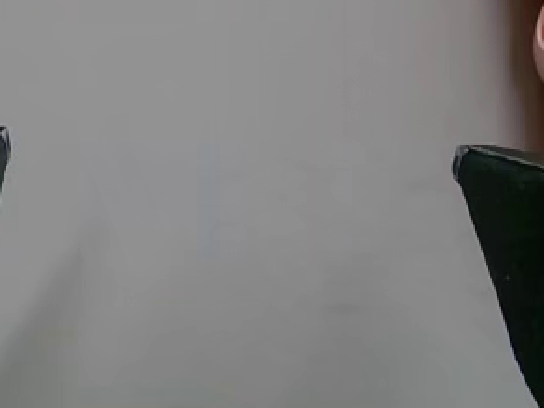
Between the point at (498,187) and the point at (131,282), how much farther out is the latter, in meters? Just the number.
0.087
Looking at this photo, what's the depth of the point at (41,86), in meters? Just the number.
0.196
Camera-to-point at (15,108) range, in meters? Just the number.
0.192
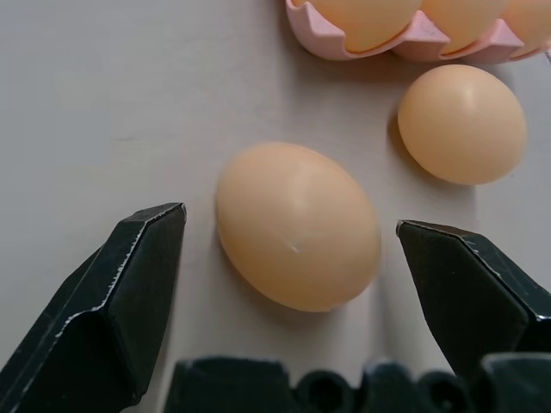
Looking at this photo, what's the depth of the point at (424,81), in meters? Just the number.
0.122
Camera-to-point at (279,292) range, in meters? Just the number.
0.085
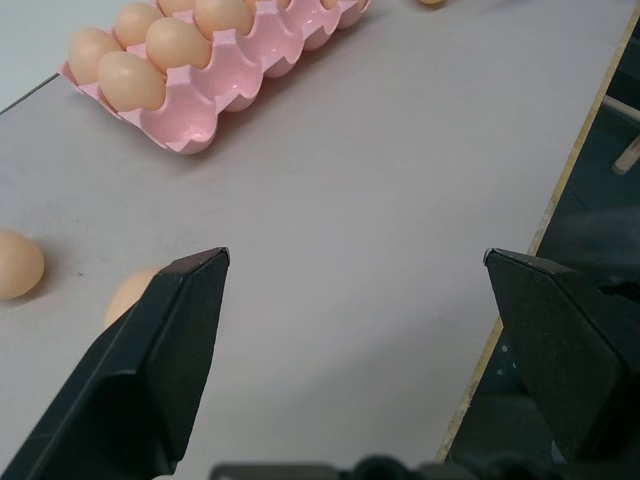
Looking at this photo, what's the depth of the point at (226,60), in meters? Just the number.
0.275
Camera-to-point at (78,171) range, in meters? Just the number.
0.265
